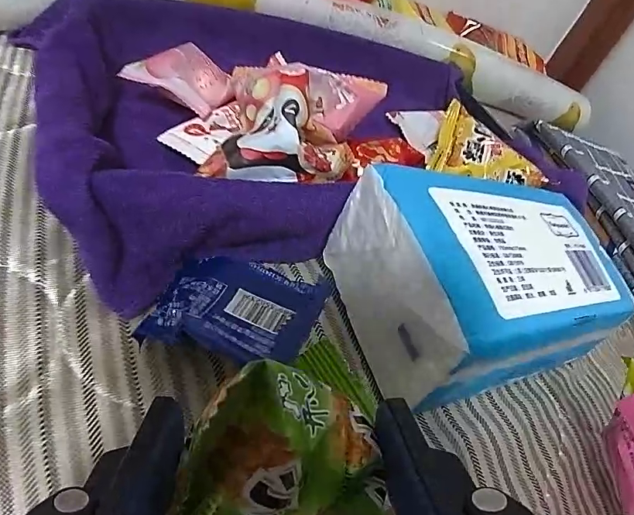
Operator: I'd like the distance from the camera to the spot at column 506, row 30.
Robot: 64.1 centimetres.
Operator: Could you work out the distance between the spot at column 499, row 22 and the spot at column 392, row 331?
Robot: 63.9 centimetres.
Operator: How far back from the lens is the spot at column 38, row 29?
Robot: 25.1 centimetres.
